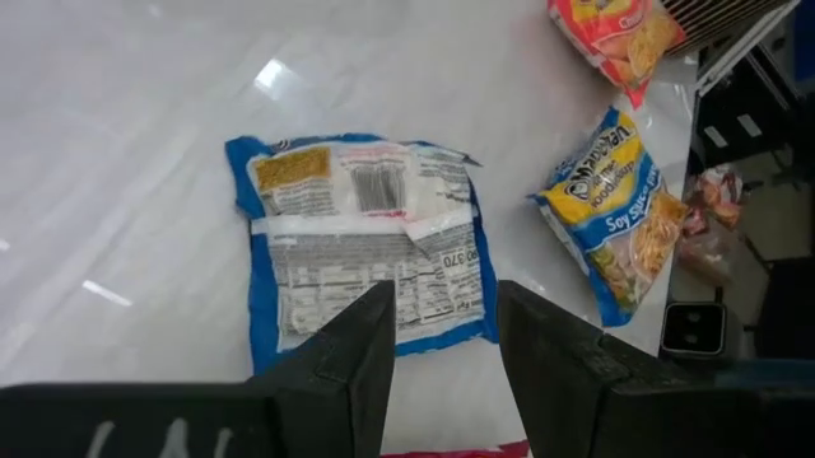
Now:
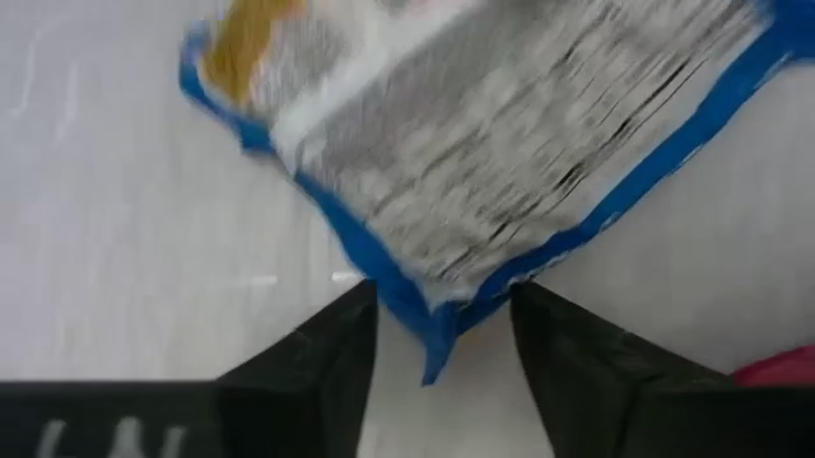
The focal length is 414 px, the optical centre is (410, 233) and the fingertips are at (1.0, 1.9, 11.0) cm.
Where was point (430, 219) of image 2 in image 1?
[316, 307]
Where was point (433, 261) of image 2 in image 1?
[301, 326]
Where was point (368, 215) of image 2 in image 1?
[287, 284]
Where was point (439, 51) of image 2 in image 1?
[368, 240]
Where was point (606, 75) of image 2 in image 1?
[421, 295]
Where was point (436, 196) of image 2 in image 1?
[323, 298]
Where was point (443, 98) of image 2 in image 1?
[355, 259]
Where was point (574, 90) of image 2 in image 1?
[406, 293]
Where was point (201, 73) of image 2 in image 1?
[254, 161]
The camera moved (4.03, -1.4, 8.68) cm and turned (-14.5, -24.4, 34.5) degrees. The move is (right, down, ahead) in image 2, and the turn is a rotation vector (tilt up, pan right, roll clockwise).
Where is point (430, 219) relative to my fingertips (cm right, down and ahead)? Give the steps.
Match in image 1: (316, 307)
Lens distortion: small
Without the rotation = (316, 307) rotated by (14.5, 24.4, -34.5) degrees = (513, 194)
Disparity in x = 513 - 430 = 83 px
Pixels from centre = 513 - 410 = 103 px
Depth = (focal length · move right - pixels from centre · move ahead) / disparity = (414 · 4.03 - 103 · 8.68) / 83 = (1668.42 - 894.04) / 83 = 774.38 / 83 = 9.3 cm
Right of the camera = (x - centre x) · depth / focal length = (430 - 410) · 9.3 / 414 = 0.4 cm
Down from the camera = (y - centre y) · depth / focal length = (219 - 233) · 9.3 / 414 = -0.3 cm
Offset = (right, down, depth) - fingertips = (0.4, -0.3, 9.3) - (1.0, 1.9, 11.0) = (-0.6, -2.2, -1.7) cm
Between the fingers? no
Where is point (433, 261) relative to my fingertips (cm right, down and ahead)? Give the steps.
Match in image 1: (301, 326)
Lens distortion: small
Without the rotation = (301, 326) rotated by (14.5, 24.4, -34.5) degrees = (511, 216)
Disparity in x = 511 - 433 = 78 px
Pixels from centre = 511 - 410 = 101 px
Depth = (focal length · move right - pixels from centre · move ahead) / disparity = (414 · 4.03 - 101 · 8.68) / 78 = (1668.42 - 876.68) / 78 = 791.74 / 78 = 10.2 cm
Right of the camera = (x - centre x) · depth / focal length = (433 - 410) · 10.2 / 414 = 0.6 cm
Down from the camera = (y - centre y) · depth / focal length = (261 - 233) · 10.2 / 414 = 0.7 cm
Offset = (right, down, depth) - fingertips = (0.6, 0.7, 10.2) - (1.0, 1.9, 11.0) = (-0.4, -1.2, -0.8) cm
Between the fingers? maybe
